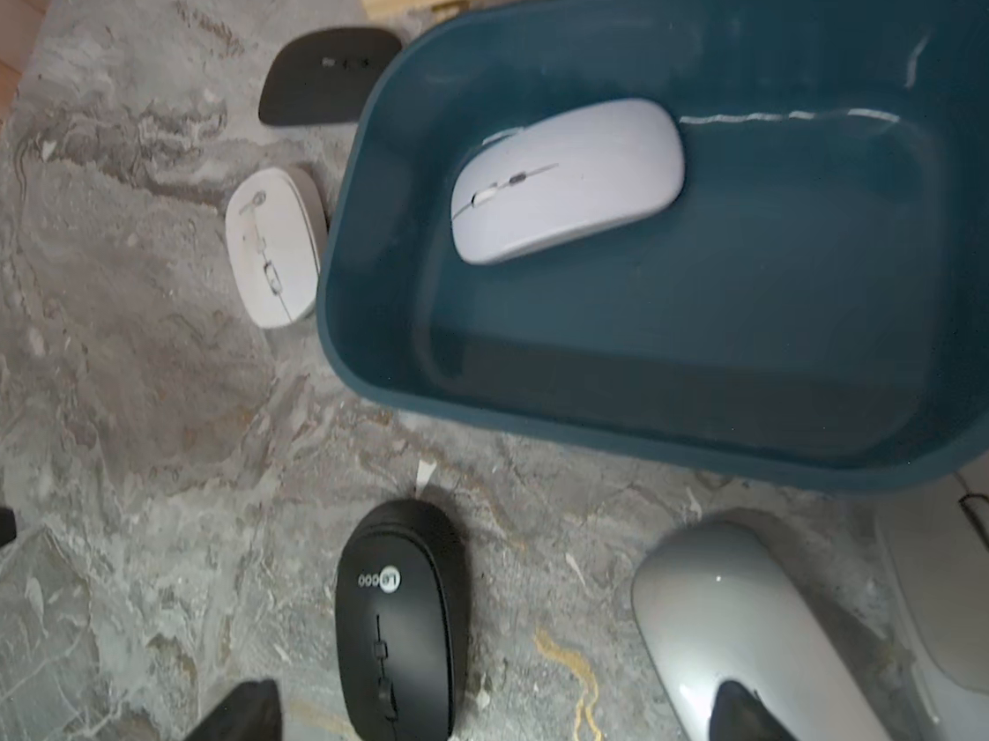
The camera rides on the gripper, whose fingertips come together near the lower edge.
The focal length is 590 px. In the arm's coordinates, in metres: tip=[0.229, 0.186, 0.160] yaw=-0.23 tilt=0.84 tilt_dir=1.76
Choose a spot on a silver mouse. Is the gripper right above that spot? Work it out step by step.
Silver mouse: at (735, 613)
Spot straight below the gripper: (656, 628)
Error right in the picture: about 0.027 m
Error up in the picture: about 0.005 m
Picture right, in the arm's axes = (cos(yaw), sin(yaw)) = (cos(-0.23), sin(-0.23)) = (0.974, -0.228)
Picture up, in the arm's axes = (-sin(yaw), cos(yaw)) = (0.228, 0.974)
Move = error right * picture right + error up * picture up = 0.027 * (0.974, -0.228) + 0.005 * (0.228, 0.974) = (0.027, -0.001) m
Target = tip + move = (0.229, 0.186) + (0.027, -0.001) = (0.256, 0.185) m
Distance to move = sqrt(0.027^2 + (-0.001)^2) = 0.027 m
Lined up (within 0.02 m)? 0.027 >= 0.02, so no
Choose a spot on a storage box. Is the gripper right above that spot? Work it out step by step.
Storage box: at (643, 439)
Spot straight below the gripper: (656, 628)
Error right in the picture: about 0.009 m (measured in the arm's xy plane; from this camera angle, the point appears left of the landing spot)
Error up in the picture: about 0.057 m
Picture right, in the arm's axes = (cos(yaw), sin(yaw)) = (cos(-0.23), sin(-0.23)) = (0.974, -0.228)
Picture up, in the arm's axes = (-sin(yaw), cos(yaw)) = (0.228, 0.974)
Move = error right * picture right + error up * picture up = 0.009 * (0.974, -0.228) + 0.057 * (0.228, 0.974) = (0.022, 0.053) m
Target = tip + move = (0.229, 0.186) + (0.022, 0.053) = (0.251, 0.239) m
Distance to move = sqrt(0.022^2 + 0.053^2) = 0.057 m
Lined up (within 0.02 m)? 0.057 >= 0.02, so no
